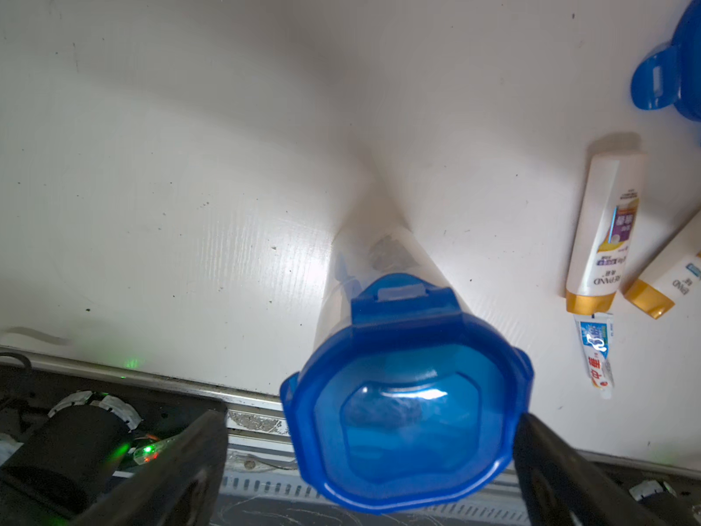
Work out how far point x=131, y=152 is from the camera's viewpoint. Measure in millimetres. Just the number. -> 202
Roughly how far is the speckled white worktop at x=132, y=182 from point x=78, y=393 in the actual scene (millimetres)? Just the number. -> 173
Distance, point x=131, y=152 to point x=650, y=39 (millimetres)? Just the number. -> 347
